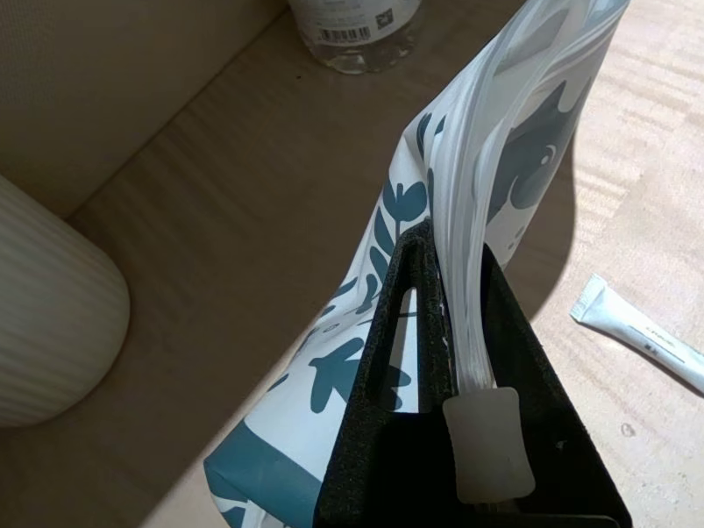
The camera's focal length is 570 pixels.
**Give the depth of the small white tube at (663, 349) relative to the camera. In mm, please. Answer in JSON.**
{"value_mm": 205}

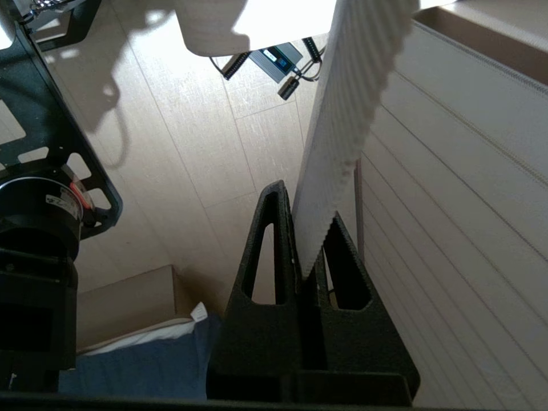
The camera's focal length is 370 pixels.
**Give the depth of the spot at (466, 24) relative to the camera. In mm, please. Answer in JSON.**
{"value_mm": 262}

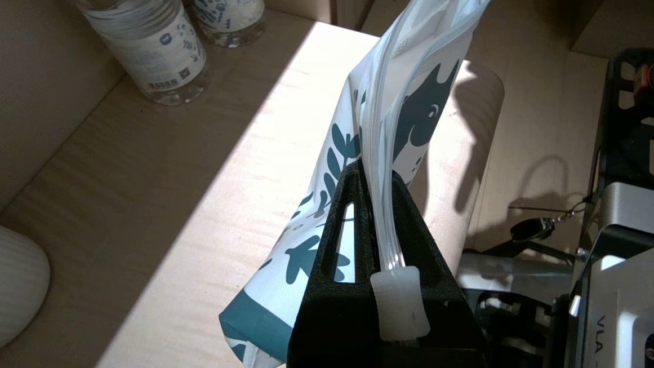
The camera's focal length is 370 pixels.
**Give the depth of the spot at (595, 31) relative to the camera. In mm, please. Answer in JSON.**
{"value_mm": 1161}

